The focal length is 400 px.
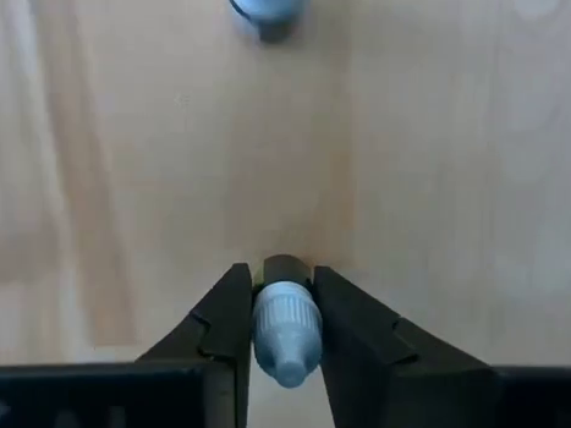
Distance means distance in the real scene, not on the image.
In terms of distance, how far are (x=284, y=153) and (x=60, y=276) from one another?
8.7 centimetres

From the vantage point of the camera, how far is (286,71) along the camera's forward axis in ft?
0.400

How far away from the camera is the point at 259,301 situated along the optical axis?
9.2 cm

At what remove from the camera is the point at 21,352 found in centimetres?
13.4

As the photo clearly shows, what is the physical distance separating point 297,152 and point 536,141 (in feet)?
0.249

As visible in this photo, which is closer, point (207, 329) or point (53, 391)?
point (53, 391)

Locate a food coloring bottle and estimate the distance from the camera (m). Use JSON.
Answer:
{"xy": [286, 328], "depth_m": 0.081}

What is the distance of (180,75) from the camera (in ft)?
0.394

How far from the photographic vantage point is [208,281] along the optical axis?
134mm

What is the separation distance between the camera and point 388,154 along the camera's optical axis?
0.424 feet

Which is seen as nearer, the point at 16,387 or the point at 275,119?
the point at 16,387

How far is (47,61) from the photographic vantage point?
0.116 meters

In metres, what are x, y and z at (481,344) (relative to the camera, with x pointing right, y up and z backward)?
(0.069, -0.046, -0.145)

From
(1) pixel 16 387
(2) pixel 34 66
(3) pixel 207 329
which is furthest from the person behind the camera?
(2) pixel 34 66

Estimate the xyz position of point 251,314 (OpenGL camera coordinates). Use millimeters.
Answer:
(-8, -23, -88)

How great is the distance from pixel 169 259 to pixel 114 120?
0.048 m

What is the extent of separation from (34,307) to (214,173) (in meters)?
0.080

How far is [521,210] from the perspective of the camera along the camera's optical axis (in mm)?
136
